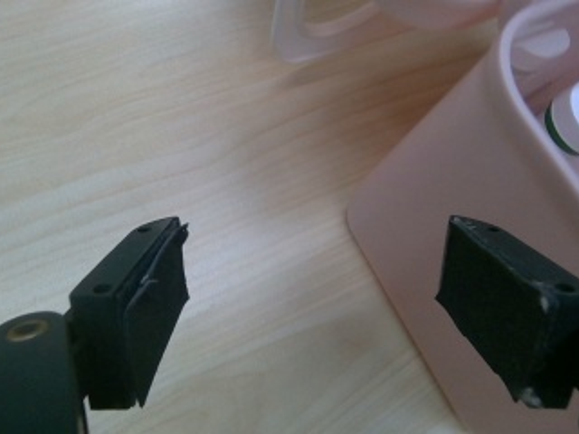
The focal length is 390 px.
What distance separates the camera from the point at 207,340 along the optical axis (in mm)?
184

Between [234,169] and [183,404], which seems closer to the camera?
[183,404]

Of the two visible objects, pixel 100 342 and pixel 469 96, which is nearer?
pixel 100 342

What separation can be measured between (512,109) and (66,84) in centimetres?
20.8

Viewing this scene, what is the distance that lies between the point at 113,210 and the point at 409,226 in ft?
0.462

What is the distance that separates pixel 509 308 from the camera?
7.8cm

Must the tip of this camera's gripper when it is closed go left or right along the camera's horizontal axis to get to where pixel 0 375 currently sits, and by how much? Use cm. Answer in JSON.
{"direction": "left", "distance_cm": 4.7}

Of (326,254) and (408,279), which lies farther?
(326,254)

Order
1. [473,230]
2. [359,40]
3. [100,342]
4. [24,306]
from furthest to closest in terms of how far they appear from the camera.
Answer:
1. [359,40]
2. [24,306]
3. [473,230]
4. [100,342]

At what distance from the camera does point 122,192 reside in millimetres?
194

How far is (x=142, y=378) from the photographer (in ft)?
0.241

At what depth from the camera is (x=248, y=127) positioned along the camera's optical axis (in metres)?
0.223

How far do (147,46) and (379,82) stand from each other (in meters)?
0.144

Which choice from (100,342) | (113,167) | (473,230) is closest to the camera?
(100,342)

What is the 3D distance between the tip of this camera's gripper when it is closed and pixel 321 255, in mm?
98

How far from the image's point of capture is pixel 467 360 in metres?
0.175

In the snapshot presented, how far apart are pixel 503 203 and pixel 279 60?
162mm

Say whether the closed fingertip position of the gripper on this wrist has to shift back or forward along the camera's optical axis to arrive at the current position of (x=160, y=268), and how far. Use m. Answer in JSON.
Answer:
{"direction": "back", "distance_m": 0.030}

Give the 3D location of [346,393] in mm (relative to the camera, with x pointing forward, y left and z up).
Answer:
(193, -28, -86)

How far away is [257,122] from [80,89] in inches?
3.81

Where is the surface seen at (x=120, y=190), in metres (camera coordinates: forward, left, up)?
(0.194, 0.085, 0.013)

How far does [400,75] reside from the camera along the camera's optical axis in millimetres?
261

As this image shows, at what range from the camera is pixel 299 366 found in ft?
0.627

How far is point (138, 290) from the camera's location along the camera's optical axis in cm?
7.4

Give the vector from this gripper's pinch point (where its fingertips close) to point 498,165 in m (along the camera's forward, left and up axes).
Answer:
(0.016, -0.062, 0.024)

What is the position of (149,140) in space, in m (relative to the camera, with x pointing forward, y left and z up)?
(0.206, 0.075, 0.041)

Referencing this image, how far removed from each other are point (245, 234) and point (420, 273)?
3.44 inches
